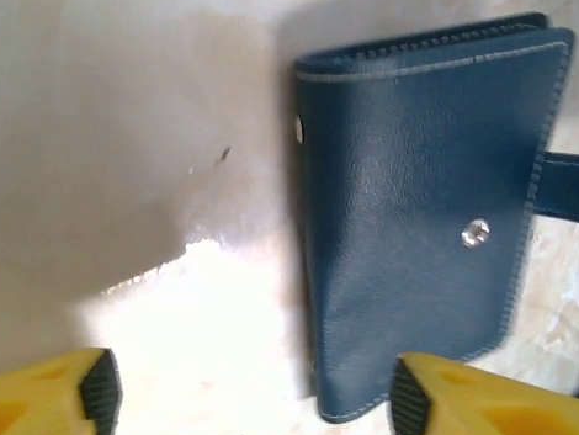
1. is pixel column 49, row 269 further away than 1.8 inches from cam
yes
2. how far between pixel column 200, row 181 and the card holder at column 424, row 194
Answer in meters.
It comes to 0.057 meters.
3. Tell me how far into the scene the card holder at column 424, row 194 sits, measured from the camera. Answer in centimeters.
About 12.5 centimeters from the camera.
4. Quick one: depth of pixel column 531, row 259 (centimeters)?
Around 23.8 centimeters.
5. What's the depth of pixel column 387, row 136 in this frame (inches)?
It's 4.4 inches away.
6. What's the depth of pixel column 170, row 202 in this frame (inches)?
4.0 inches.
